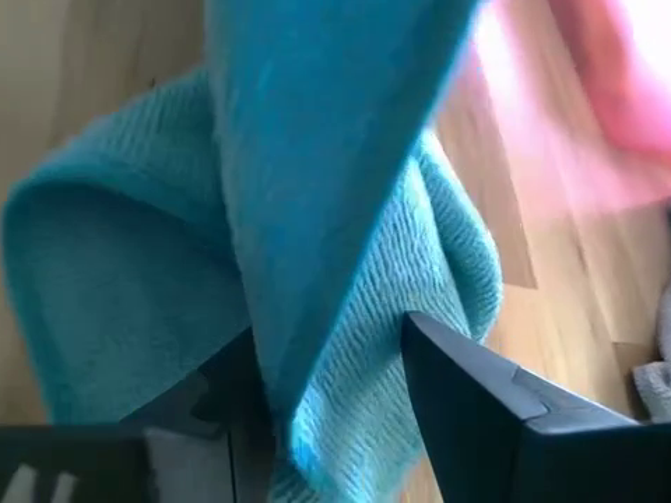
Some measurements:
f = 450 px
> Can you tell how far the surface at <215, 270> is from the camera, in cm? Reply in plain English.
The camera sees the surface at <215, 270> at a depth of 10.8 centimeters.
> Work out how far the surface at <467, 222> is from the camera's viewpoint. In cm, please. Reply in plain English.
The surface at <467, 222> has a depth from the camera of 12.5 centimeters.
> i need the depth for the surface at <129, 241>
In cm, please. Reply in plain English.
Seen from the camera, the surface at <129, 241> lies at a depth of 10.0 centimeters.
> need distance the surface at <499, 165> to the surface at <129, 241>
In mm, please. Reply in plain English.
distance from the surface at <499, 165> to the surface at <129, 241> is roughly 173 millimeters
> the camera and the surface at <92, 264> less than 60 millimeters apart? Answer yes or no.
no
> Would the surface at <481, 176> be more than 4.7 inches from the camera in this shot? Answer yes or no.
yes
